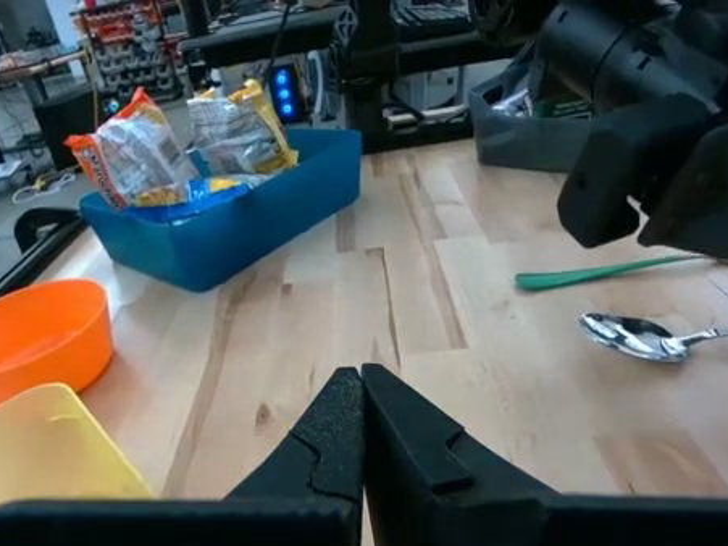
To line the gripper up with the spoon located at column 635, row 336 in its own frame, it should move 17 cm right and 6 cm down.
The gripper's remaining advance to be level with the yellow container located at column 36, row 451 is 12 cm.
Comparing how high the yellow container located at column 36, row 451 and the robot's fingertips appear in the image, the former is lower.
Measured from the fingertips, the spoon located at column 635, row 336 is 25 cm away.
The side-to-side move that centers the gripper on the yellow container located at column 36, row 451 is 15 cm left.
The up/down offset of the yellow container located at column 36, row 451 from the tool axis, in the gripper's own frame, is 11 cm down.
